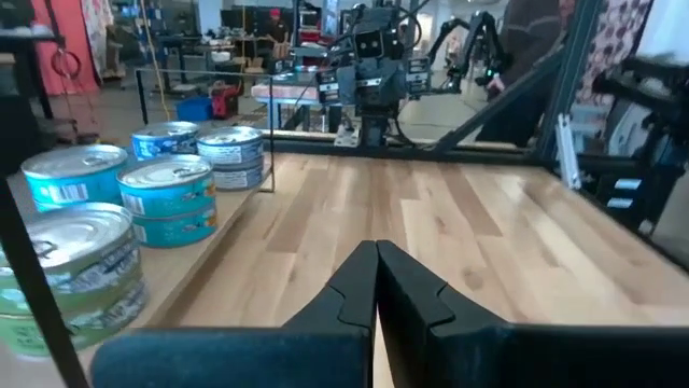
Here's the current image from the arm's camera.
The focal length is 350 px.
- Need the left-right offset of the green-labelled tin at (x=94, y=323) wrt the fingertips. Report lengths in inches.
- Left: 6.7 in.
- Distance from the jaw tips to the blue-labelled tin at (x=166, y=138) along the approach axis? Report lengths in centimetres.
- Roughly 34.9 cm.
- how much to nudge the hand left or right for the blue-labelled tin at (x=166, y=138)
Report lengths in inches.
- Left: 9.6 in.
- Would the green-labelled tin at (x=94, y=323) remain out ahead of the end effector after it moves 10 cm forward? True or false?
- False.
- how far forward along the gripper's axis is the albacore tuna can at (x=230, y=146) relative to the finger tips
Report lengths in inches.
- Roughly 13.0 in.
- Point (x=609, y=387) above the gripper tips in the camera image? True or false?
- False.
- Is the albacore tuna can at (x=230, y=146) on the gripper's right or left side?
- Left.
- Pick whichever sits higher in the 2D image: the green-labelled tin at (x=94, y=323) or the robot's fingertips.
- The robot's fingertips.
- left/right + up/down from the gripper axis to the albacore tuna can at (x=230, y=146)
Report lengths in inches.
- Left: 6.1 in, down: 1.3 in.
